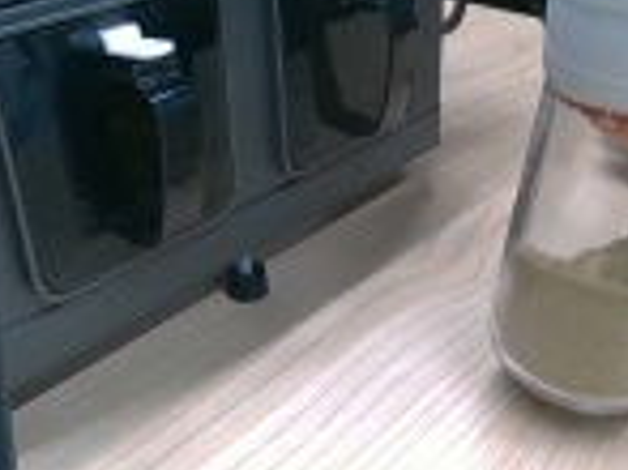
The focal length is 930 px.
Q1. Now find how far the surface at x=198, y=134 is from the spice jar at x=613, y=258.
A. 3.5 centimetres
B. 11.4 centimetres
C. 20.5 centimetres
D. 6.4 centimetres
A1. B.

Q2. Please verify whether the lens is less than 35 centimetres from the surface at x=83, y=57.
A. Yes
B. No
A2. A.

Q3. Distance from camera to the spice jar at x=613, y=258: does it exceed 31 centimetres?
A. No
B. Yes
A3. A.

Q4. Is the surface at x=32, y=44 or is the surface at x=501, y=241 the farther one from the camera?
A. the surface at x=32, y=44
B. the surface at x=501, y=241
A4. B.

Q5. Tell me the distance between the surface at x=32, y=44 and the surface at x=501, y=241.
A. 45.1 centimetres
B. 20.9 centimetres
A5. B.

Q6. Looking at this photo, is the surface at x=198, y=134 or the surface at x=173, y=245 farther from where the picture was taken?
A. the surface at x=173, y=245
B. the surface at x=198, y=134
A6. A.

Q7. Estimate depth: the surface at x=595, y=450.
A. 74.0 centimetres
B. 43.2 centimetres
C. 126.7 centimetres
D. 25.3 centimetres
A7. D.

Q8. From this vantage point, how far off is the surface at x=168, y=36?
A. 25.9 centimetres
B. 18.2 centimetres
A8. A.

